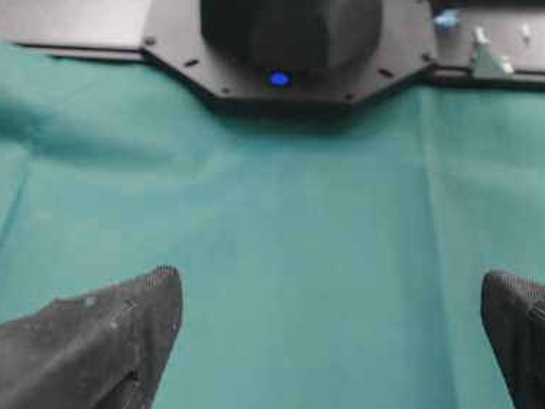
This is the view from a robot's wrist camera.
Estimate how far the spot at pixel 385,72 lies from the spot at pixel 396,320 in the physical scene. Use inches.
8.4 inches.
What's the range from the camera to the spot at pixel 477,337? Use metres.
0.478 metres.
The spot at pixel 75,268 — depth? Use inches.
20.2 inches.
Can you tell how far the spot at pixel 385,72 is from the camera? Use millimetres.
636 millimetres.
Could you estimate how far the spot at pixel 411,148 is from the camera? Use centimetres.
59.9 centimetres.
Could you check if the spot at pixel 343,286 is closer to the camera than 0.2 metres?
No.
